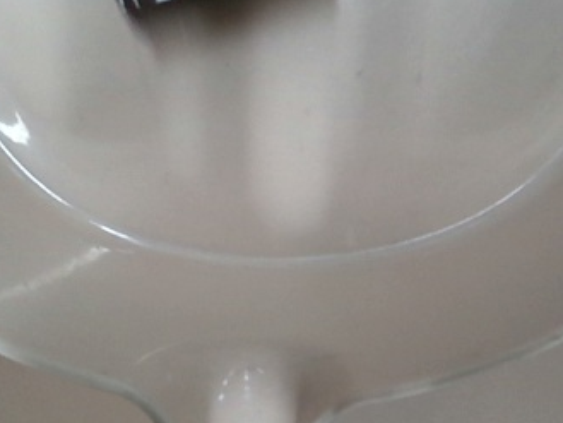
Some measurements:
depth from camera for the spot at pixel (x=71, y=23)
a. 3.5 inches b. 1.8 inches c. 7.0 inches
c.
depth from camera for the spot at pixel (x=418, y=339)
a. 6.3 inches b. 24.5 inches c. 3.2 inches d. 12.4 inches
a.
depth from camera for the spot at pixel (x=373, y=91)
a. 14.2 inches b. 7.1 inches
b.
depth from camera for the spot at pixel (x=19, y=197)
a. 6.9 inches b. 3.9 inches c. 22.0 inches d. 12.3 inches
a.
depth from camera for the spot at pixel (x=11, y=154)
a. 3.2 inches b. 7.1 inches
b.
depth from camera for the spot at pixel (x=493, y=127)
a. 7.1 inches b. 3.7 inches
a.
